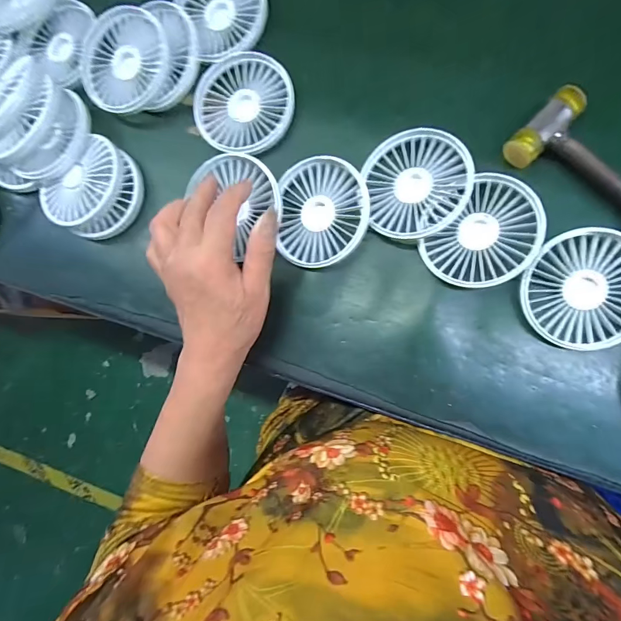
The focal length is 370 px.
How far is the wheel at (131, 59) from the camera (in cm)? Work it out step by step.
Opposite edges: (125, 5), (125, 114)
Real size ≈ 9.9 cm
Size in the image = 114 − 5 = 109 px
Distance from the camera = focal length × real size / size in the image = 370 × 9.9 / 109 = 33.6 cm
